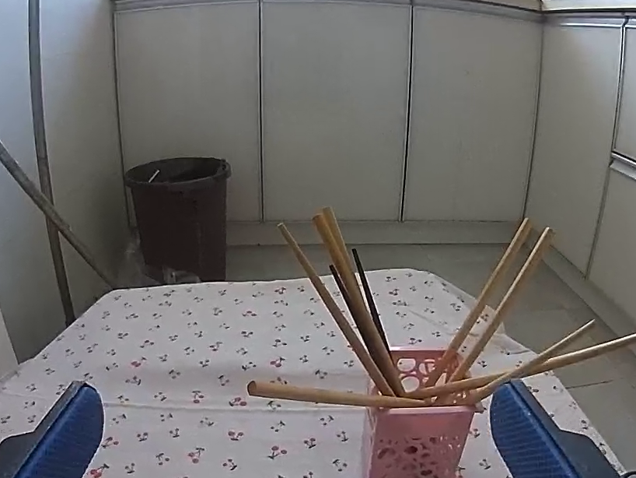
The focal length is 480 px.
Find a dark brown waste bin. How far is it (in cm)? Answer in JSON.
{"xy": [182, 212], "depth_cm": 105.3}
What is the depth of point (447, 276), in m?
1.264
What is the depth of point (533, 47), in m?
1.171
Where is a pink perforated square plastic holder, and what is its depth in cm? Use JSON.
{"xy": [416, 446], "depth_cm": 31.4}
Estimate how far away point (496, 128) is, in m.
1.276
